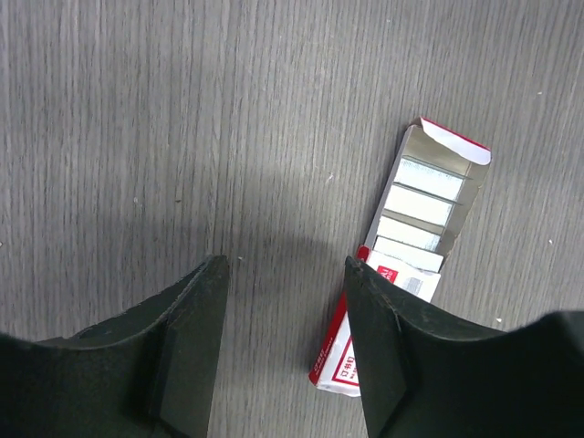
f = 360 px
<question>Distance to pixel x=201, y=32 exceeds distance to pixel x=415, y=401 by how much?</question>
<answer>From the camera, pixel x=201, y=32 is more distant than pixel x=415, y=401 by 6.9 cm.</answer>
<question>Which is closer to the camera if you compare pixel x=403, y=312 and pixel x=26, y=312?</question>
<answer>Pixel x=403, y=312 and pixel x=26, y=312 differ in depth, and the closer of them is pixel x=403, y=312.</answer>
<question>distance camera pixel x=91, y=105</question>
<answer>From the lens, pixel x=91, y=105 is about 13.5 cm away.</answer>
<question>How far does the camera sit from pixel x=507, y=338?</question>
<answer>Along the camera's viewing axis, pixel x=507, y=338 is 4.1 cm out.</answer>
